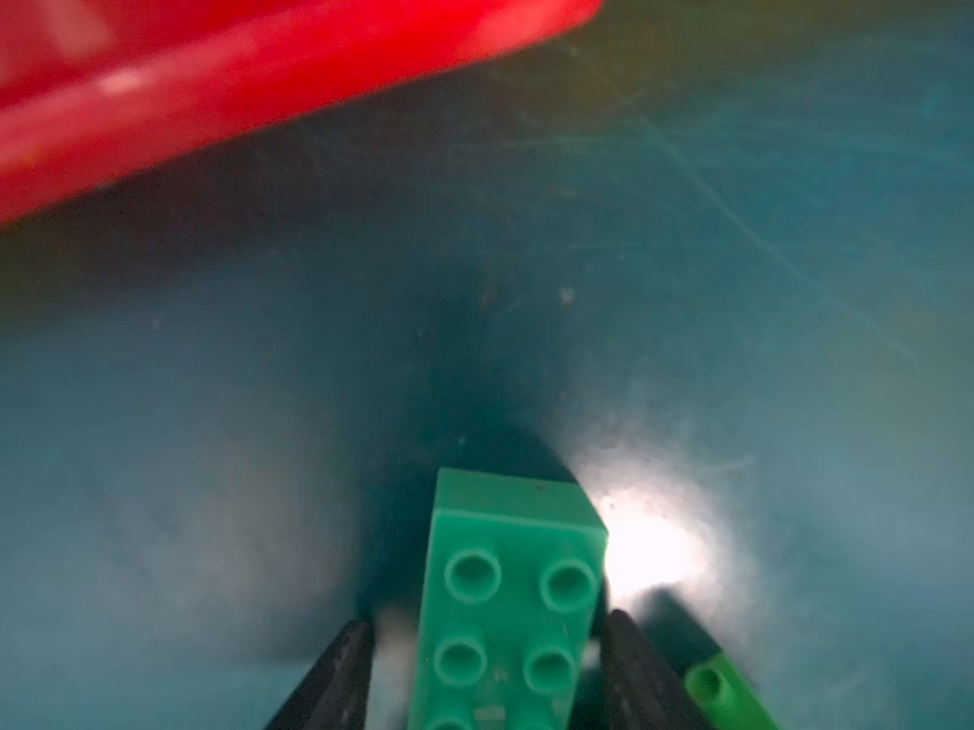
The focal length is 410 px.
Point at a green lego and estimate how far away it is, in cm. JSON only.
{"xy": [517, 533], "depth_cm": 7.1}
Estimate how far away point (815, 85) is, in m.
0.074
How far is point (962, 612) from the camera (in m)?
0.100
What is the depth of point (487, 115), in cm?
7.3
